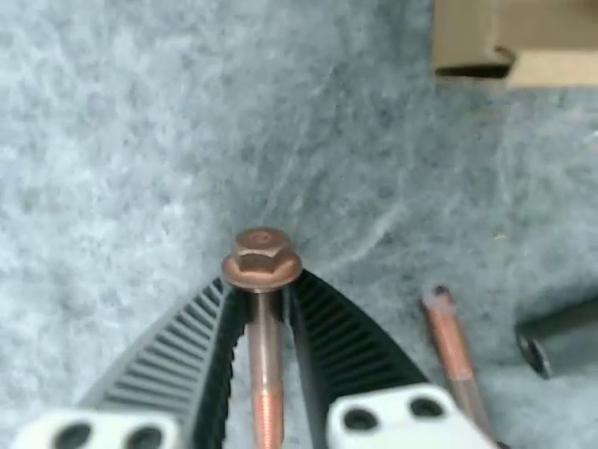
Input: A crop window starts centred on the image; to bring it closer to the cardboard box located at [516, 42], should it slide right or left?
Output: right
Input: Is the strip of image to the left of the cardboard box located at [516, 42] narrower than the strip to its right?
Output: no
